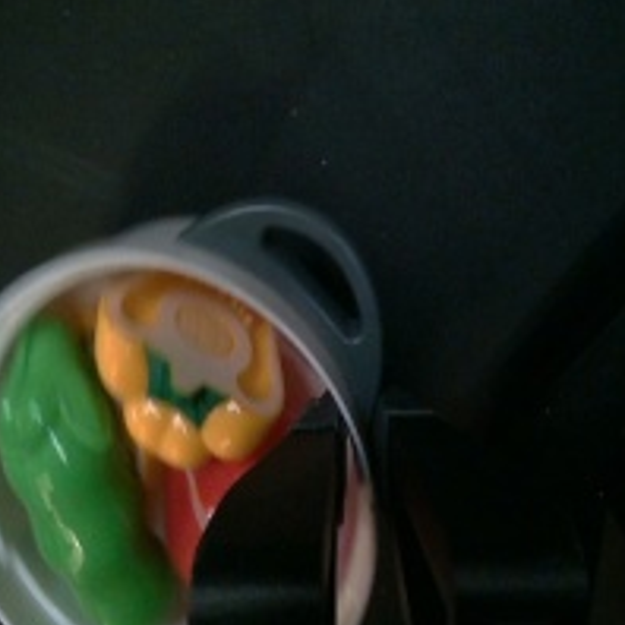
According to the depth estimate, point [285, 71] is 15 cm from the camera.
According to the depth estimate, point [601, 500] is 17 cm from the camera.
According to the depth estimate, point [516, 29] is 14 cm from the camera.
